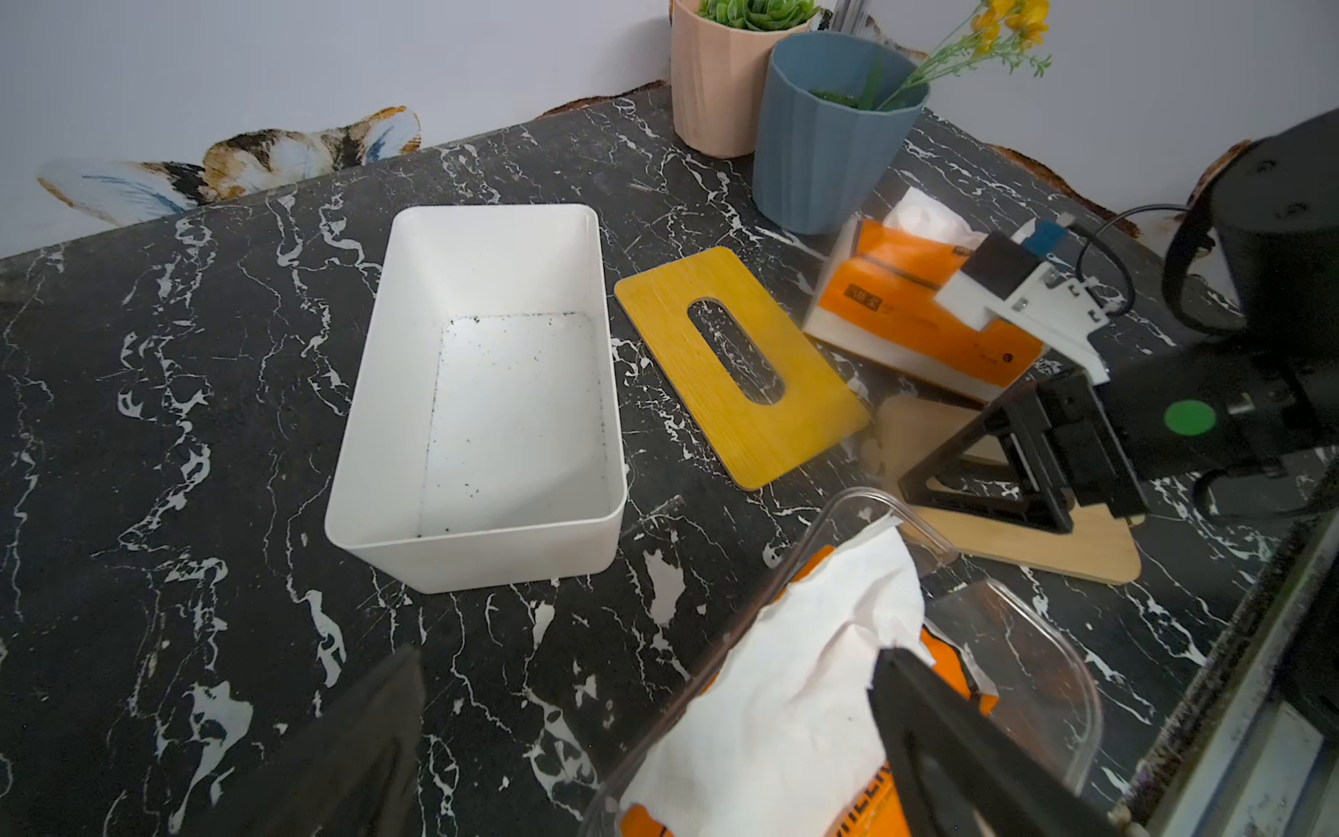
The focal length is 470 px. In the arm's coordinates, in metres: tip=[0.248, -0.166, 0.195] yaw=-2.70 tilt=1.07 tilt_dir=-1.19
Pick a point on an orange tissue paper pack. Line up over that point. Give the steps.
Orange tissue paper pack: pixel (788, 688)
Going straight down, the gripper lands at: (620, 720)
Gap right in the image ≈ 0.059 m
Gap up in the image ≈ 0.005 m
Image right, in the arm's axes = (cos(yaw), sin(yaw)) = (cos(-2.70), sin(-2.70)) = (-0.904, -0.427)
Image up, in the arm's axes = (-sin(yaw), cos(yaw)) = (0.427, -0.904)
Move = gap right × image right + gap up × image up = 0.059 × (-0.904, -0.427) + 0.005 × (0.427, -0.904) = (-0.051, -0.030) m
Goal = tip + move = (0.248, -0.166) + (-0.051, -0.030) = (0.197, -0.196) m
Distance to move = √((-0.051)² + (-0.030)²) = 0.059 m
Already lined up (within 0.02 m)? 0.059 ≥ 0.02, so no
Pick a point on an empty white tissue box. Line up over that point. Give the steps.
Empty white tissue box: pixel (508, 406)
Going straight down, the gripper lands at: (620, 720)
Gap right in the image ≈ -0.088 m
Gap up in the image ≈ 0.180 m
Image right, in the arm's axes = (cos(yaw), sin(yaw)) = (cos(-2.70), sin(-2.70)) = (-0.904, -0.427)
Image up, in the arm's axes = (-sin(yaw), cos(yaw)) = (0.427, -0.904)
Move = gap right × image right + gap up × image up = -0.088 × (-0.904, -0.427) + 0.180 × (0.427, -0.904) = (0.156, -0.125) m
Goal = tip + move = (0.248, -0.166) + (0.156, -0.125) = (0.404, -0.291) m
Distance to move = √(0.156² + (-0.125)²) = 0.200 m
Already lined up (within 0.02 m)? 0.200 ≥ 0.02, so no
